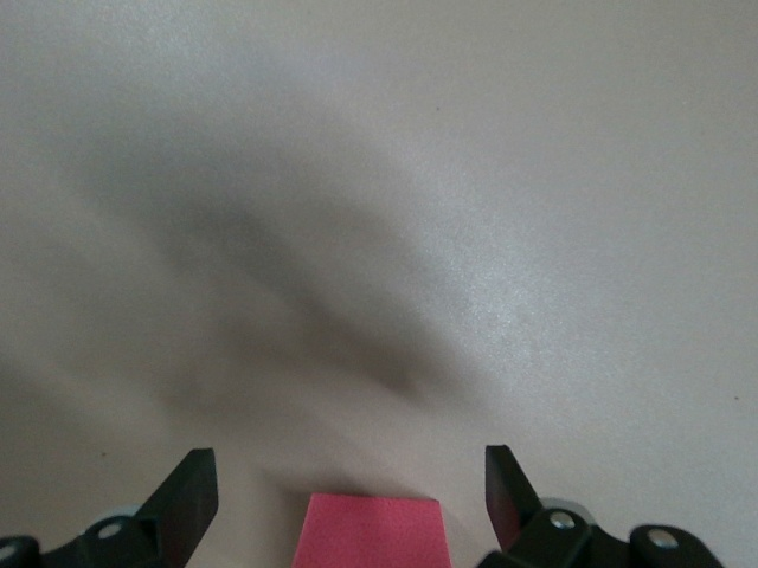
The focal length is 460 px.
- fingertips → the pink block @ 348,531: 44 mm.
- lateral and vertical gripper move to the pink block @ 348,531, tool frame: Left by 2 mm and down by 41 mm.
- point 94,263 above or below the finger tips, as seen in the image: Above.
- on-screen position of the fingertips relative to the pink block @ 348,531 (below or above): Above.
